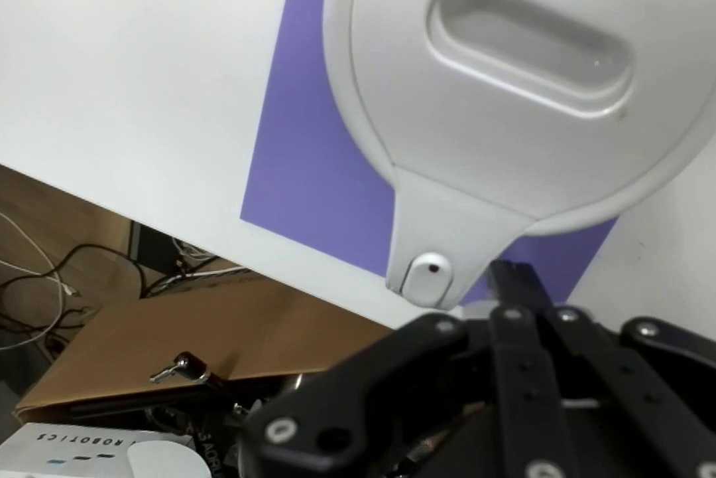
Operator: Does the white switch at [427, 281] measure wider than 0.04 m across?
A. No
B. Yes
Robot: A
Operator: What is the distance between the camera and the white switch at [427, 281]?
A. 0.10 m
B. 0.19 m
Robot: B
